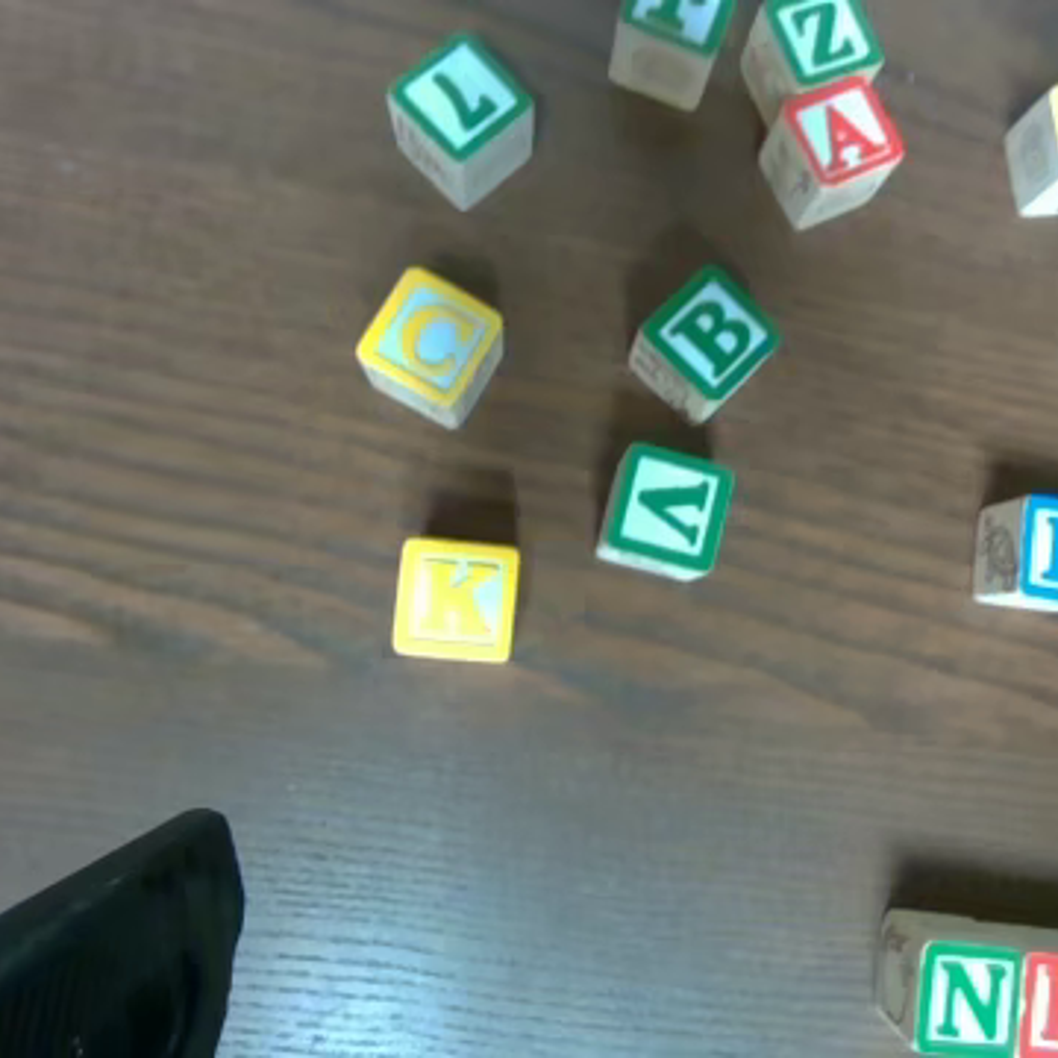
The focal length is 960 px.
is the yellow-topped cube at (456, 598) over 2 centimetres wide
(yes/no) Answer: Yes.
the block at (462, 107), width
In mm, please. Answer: 37 millimetres, roughly.
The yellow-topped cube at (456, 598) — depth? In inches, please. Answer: It's roughly 9.8 inches from the lens.
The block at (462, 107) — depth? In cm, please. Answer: It's roughly 26.5 centimetres from the lens.
